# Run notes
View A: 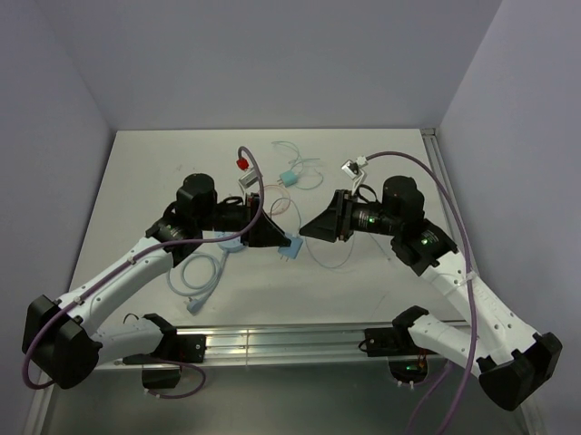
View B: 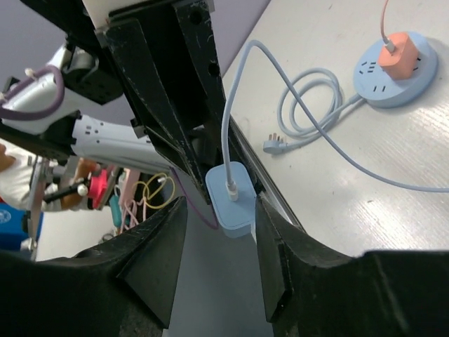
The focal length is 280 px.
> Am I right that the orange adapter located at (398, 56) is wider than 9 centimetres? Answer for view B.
No
